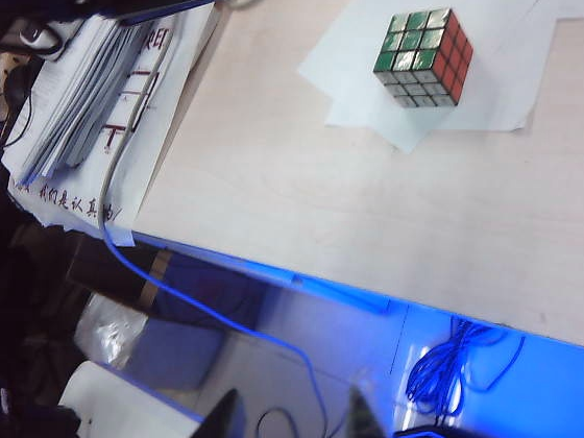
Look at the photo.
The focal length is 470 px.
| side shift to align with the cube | right: 6.9 cm |
